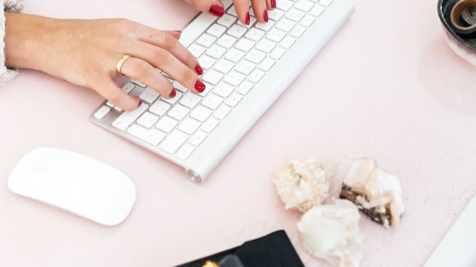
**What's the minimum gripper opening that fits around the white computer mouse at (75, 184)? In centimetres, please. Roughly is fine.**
5 centimetres

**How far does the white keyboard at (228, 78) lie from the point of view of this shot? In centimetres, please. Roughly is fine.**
75 centimetres or so.

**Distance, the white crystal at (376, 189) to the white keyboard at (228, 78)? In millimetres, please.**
About 174 millimetres, straight-line.

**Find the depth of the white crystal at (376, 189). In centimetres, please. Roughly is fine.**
Its depth is about 65 centimetres.

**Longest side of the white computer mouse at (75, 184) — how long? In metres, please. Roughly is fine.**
0.11 metres or so.

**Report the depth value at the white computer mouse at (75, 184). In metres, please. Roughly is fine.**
It's about 0.68 metres away.

